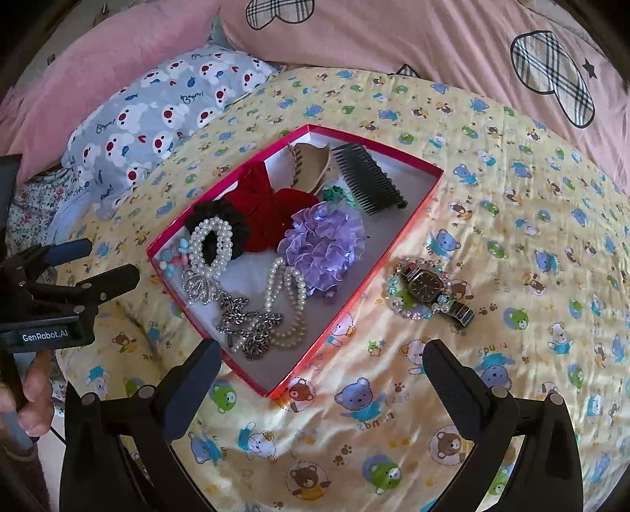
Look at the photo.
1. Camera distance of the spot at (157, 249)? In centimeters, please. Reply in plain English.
It's 23.7 cm away.
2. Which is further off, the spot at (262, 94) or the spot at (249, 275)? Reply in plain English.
The spot at (262, 94) lies farther out.
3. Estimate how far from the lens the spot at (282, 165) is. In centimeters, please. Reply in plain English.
The depth is 30.0 cm.
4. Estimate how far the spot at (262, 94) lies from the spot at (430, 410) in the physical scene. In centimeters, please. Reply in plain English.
It comes to 61.7 cm.
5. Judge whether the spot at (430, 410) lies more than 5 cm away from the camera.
yes
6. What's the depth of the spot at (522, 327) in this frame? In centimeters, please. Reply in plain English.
I'd estimate 14.9 cm.
